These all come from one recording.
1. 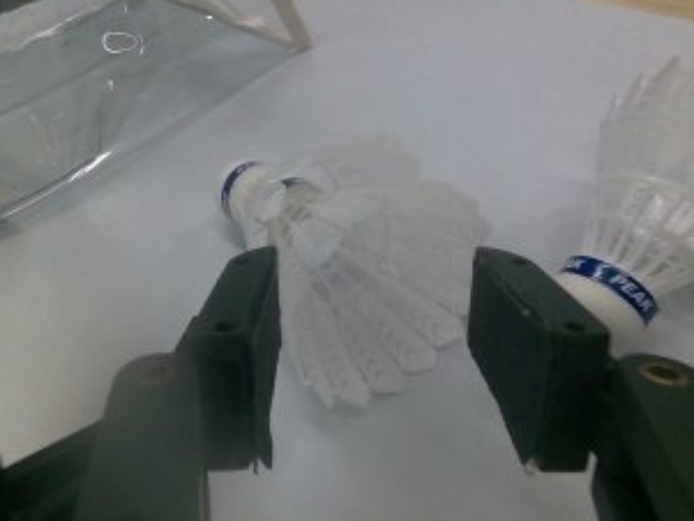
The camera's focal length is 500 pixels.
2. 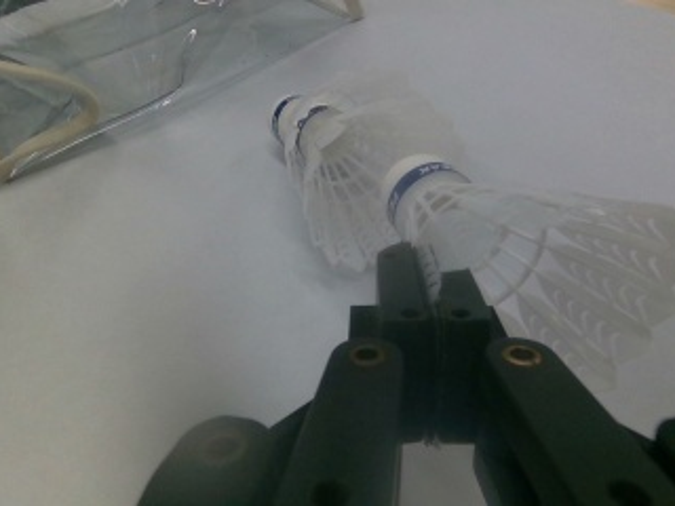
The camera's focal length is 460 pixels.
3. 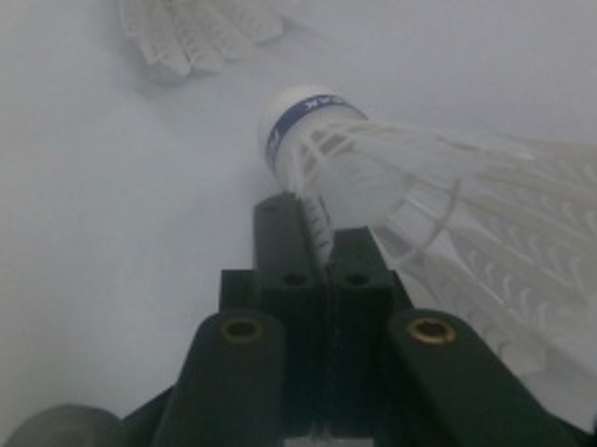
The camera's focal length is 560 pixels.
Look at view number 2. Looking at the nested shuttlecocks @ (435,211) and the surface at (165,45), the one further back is the surface at (165,45).
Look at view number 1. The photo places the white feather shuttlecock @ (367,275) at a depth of 7 in.
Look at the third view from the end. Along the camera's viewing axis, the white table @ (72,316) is 7 in out.
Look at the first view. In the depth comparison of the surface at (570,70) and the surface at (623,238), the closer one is the surface at (623,238).
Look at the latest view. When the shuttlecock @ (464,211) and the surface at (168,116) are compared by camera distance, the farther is the surface at (168,116).
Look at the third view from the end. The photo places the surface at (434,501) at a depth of 5 in.
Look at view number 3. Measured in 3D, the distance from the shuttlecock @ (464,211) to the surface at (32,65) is 6 in.
